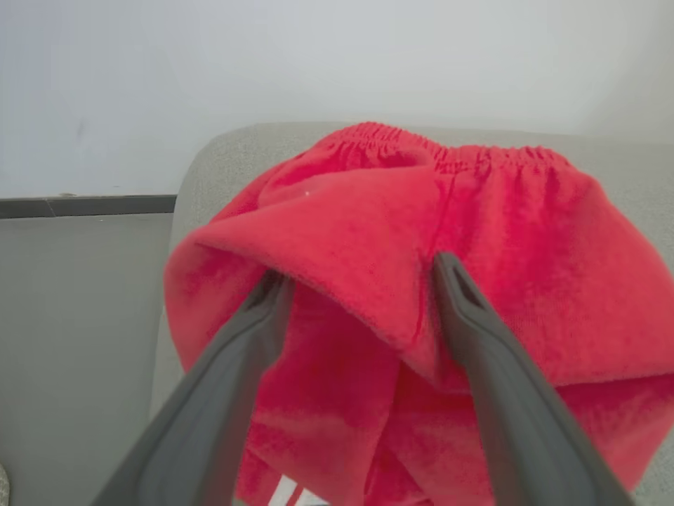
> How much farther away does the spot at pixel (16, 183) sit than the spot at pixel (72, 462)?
around 7.1 inches
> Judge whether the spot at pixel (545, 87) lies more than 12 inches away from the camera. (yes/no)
yes
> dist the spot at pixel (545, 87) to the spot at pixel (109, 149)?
around 34.1 inches
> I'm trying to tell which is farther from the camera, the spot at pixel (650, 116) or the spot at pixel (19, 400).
the spot at pixel (650, 116)
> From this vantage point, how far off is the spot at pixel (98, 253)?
around 25.6 inches
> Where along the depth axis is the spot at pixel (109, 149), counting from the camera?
around 24.4 inches
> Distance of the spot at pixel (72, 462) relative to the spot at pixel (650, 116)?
around 53.6 inches
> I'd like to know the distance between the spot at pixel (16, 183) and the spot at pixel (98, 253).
around 7.6 inches
